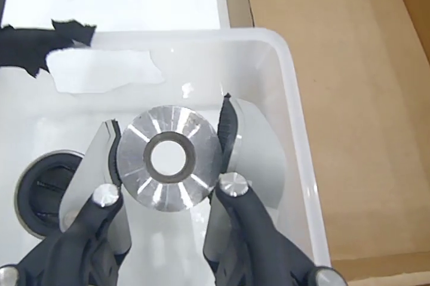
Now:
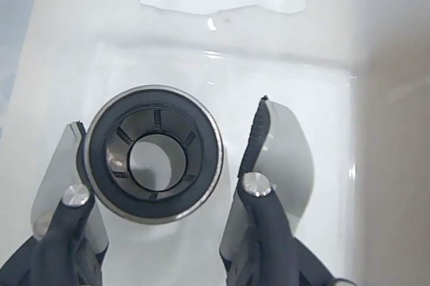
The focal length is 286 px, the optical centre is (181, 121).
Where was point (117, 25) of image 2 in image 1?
[49, 106]
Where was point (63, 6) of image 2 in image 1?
[6, 101]
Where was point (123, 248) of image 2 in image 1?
hidden
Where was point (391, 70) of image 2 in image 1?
hidden
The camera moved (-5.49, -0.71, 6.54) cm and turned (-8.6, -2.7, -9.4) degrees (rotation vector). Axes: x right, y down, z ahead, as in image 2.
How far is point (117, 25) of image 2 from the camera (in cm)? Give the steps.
Match in image 1: (49, 106)
Lens distortion: small
With the camera's turn undone = (49, 106) rotated by (8.6, 2.7, 9.4) degrees = (70, 43)
Parallax in x = 70 - 117 = -47 px
Pixels from centre = 70 - 181 = -111 px
Depth = (focal length * move right - pixels from centre * move ahead) / parallax = (286 * (-5.49) - (-111) * 6.54) / (-47) = (-1570.14 - (-725.94)) / (-47) = -844.2 / (-47) = 18.0 cm
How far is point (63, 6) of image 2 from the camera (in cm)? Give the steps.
Match in image 1: (6, 101)
Lens distortion: small
With the camera's turn undone = (6, 101) rotated by (8.6, 2.7, 9.4) degrees = (28, 31)
Parallax in x = 28 - 63 = -35 px
Pixels from centre = 28 - 181 = -153 px
Depth = (focal length * move right - pixels from centre * move ahead) / parallax = (286 * (-5.49) - (-153) * 6.54) / (-35) = (-1570.14 - (-1000.62)) / (-35) = -569.52 / (-35) = 16.3 cm
